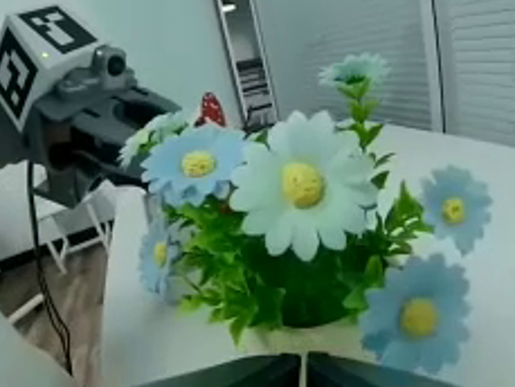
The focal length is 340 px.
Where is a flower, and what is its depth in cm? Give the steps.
Position in the image: (302, 194)
Endpoints: (245, 232), (361, 150)
Span in pixels = √((361 - 245)² + (232 - 150)²) = 142 px
Real span ≈ 3.6 cm
Depth = focal length · real span / span in pixels = 340 · 3.6 / 142 = 8.6 cm
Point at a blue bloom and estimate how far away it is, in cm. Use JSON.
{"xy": [457, 201], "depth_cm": 13.6}
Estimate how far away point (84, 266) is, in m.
2.050
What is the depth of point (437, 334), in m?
0.097
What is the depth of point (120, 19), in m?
2.062
